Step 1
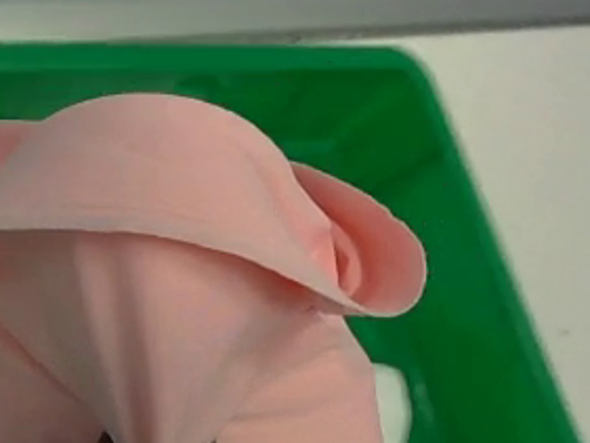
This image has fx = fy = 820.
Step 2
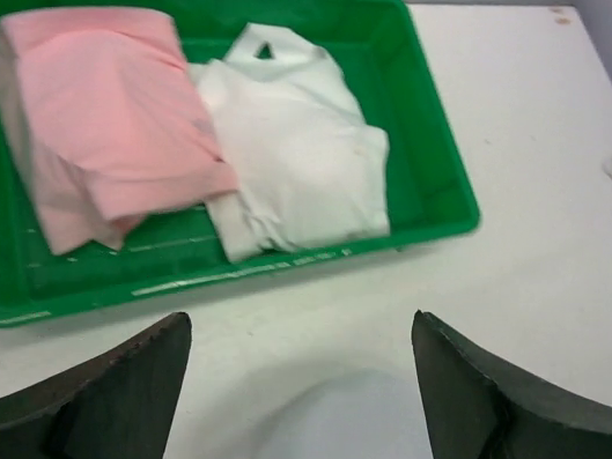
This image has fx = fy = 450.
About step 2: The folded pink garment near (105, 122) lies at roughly 30.4 cm from the camera.
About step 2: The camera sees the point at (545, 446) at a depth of 6.0 cm.
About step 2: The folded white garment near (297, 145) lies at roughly 36.8 cm from the camera.
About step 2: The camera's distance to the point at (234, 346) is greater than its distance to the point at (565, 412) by 28.3 cm.
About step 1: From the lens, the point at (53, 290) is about 11.8 cm away.
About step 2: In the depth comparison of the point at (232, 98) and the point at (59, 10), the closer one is the point at (59, 10).
